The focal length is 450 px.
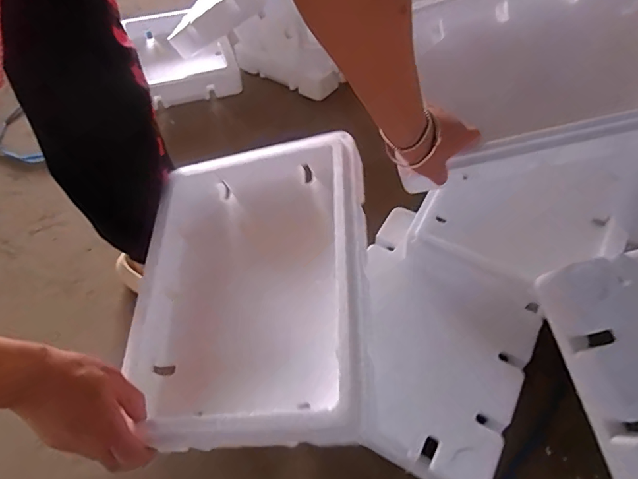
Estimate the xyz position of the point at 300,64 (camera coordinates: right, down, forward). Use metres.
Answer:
(-0.039, -0.372, 0.955)

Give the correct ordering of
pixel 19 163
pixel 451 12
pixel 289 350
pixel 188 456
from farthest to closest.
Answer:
pixel 19 163 → pixel 451 12 → pixel 188 456 → pixel 289 350

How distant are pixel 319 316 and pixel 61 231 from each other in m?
0.559

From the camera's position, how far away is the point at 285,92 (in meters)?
1.042

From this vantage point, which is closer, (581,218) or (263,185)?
(263,185)

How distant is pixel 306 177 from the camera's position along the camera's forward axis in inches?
23.24

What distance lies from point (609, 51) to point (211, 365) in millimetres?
624

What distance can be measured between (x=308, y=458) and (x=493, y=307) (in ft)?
1.018

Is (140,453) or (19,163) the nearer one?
(140,453)

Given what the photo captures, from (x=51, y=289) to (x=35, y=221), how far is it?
157 millimetres

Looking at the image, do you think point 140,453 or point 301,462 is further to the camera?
point 301,462

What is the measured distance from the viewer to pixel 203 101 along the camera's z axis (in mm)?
1002

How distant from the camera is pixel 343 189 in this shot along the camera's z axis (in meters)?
0.500

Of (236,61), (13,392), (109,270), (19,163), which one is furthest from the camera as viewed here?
(236,61)

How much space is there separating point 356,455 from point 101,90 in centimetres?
53.9

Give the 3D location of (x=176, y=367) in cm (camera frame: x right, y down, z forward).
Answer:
(-16.1, 14.5, 50.6)

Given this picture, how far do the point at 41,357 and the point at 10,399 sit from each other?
3.9 centimetres

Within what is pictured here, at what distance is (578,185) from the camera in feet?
2.157

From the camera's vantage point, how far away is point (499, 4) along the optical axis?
2.039ft

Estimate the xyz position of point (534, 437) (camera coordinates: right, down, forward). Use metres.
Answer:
(0.275, 0.251, 0.569)

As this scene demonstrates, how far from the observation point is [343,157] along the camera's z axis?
1.719 ft

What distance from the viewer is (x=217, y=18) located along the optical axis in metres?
0.906

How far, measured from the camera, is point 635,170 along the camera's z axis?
2.005ft
